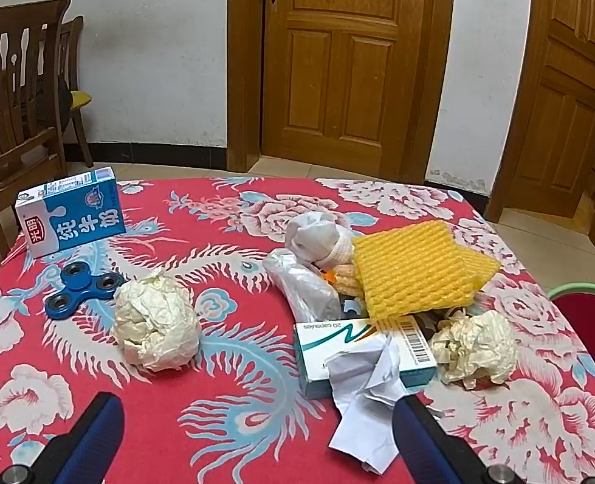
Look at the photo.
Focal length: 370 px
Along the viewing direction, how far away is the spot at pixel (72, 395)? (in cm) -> Approximately 19.7 centimeters
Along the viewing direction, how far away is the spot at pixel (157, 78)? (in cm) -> Approximately 170.7 centimeters
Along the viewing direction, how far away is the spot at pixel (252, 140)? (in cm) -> Approximately 197.4 centimeters
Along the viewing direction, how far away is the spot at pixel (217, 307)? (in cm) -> Approximately 28.1 centimeters
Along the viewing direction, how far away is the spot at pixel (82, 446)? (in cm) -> Approximately 7.0 centimeters
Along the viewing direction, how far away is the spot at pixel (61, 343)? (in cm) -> Approximately 23.2 centimeters
